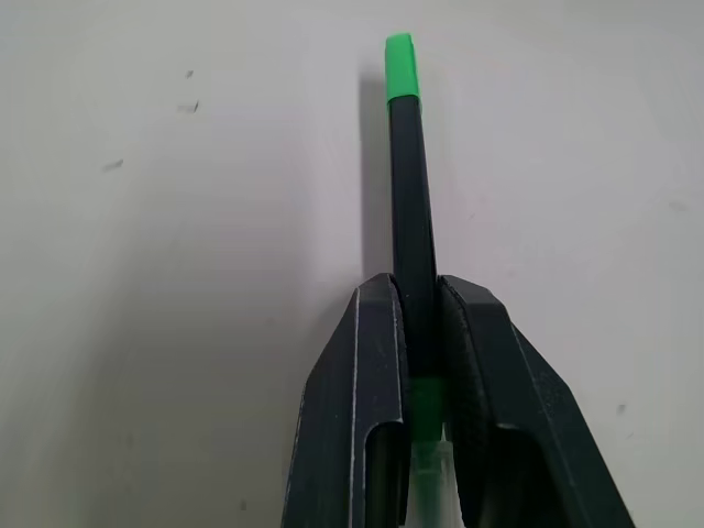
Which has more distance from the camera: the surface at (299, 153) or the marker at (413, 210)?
The surface at (299, 153), by depth.

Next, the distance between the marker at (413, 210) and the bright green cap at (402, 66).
Just about 4.4 cm.

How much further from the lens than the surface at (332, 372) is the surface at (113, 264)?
About 4.1 cm further away.

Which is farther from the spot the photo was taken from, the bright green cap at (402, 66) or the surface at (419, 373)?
The more distant is the bright green cap at (402, 66).

